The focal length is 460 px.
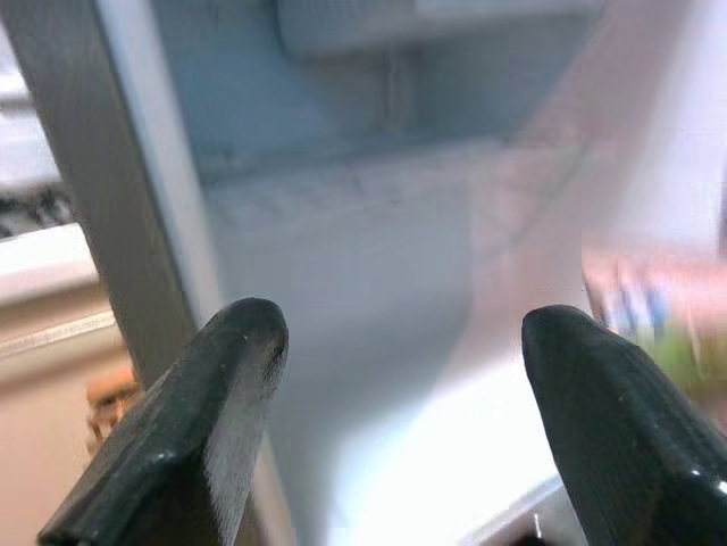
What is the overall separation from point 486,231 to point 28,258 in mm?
497

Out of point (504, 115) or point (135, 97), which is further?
point (504, 115)

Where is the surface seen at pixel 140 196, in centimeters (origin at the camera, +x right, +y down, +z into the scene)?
(-6.6, -2.4, 13.4)

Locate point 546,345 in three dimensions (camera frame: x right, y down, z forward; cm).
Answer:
(3.6, 1.4, 9.3)

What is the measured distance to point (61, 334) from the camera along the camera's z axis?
552mm

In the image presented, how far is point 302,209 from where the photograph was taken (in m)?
0.340

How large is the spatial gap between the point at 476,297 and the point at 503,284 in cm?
3.5

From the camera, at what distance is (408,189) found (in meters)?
0.398

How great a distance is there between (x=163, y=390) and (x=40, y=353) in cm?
60.6

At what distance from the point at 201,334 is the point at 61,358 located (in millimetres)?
599

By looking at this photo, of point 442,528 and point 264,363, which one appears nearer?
point 264,363

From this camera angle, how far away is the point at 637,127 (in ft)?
1.156

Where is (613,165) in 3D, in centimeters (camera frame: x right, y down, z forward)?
(20.2, -9.2, 37.7)

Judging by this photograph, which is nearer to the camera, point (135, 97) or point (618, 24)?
point (135, 97)

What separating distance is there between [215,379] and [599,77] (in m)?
0.403

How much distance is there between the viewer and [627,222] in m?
0.380

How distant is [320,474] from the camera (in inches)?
12.91

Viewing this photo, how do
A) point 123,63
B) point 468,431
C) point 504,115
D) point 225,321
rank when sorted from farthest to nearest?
point 504,115
point 468,431
point 123,63
point 225,321

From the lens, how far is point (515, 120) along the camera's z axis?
44.7cm

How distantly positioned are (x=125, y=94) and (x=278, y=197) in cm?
21.3

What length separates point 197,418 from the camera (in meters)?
0.061

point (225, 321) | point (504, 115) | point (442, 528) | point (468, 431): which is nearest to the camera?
point (225, 321)

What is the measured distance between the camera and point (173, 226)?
13.3 centimetres
